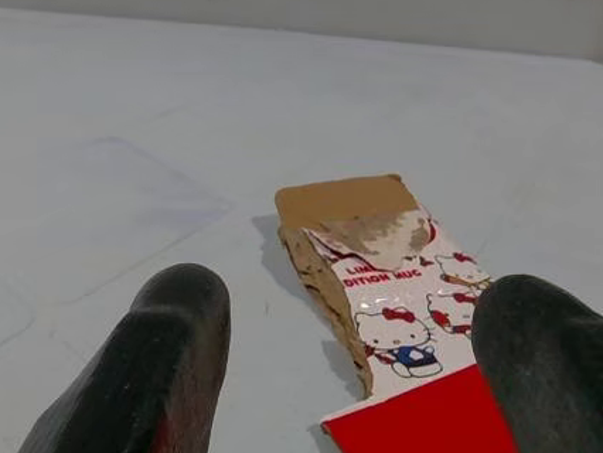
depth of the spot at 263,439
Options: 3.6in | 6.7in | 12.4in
6.7in
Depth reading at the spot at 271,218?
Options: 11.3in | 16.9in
11.3in
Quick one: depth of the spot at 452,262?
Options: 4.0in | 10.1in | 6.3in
10.1in
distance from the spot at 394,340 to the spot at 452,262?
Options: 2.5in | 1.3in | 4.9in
2.5in
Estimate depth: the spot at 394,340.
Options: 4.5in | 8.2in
8.2in
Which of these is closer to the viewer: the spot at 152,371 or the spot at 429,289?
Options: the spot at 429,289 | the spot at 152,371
the spot at 152,371
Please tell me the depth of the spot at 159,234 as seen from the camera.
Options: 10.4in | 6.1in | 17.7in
10.4in
